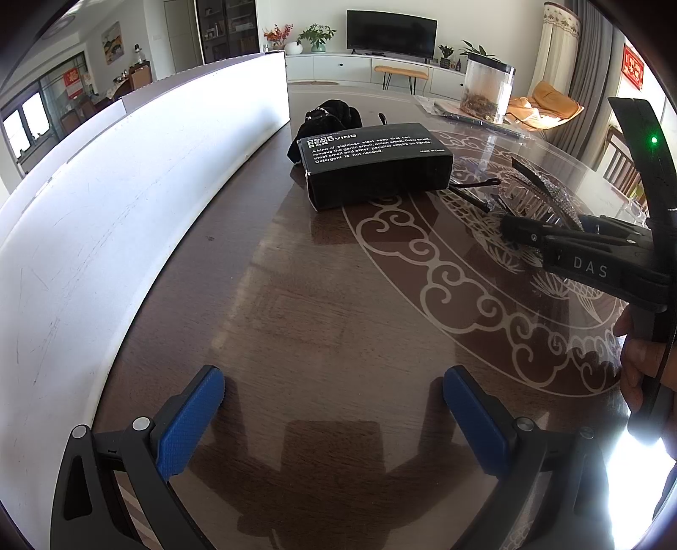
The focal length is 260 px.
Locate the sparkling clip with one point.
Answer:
(559, 199)

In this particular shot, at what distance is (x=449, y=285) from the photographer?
14.3 cm

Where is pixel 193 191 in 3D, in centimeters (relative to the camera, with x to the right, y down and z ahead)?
(-10.2, -7.5, 16.3)

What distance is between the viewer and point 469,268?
0.491 ft

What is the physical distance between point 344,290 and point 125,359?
5.46 inches

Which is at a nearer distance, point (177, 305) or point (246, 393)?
point (246, 393)

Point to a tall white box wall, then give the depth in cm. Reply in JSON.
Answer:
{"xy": [127, 191], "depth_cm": 10.3}

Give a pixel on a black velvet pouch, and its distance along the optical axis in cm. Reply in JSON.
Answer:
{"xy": [334, 119], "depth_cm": 18.6}

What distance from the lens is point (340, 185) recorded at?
0.16 meters

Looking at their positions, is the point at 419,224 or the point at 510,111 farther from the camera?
the point at 510,111

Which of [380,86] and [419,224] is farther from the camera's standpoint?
[380,86]

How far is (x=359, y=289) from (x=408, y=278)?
0.099ft

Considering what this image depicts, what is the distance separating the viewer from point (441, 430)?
0.10m

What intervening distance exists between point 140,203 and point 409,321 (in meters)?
0.17

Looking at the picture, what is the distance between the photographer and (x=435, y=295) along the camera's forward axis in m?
0.14

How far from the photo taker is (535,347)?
0.12m

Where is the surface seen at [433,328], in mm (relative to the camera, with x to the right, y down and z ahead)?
(54, 18, 128)

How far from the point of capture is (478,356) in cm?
11.9

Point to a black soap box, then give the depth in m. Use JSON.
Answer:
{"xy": [372, 165], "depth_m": 0.150}

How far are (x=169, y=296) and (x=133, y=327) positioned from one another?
0.109ft

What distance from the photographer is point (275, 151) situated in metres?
0.23

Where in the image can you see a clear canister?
(487, 89)
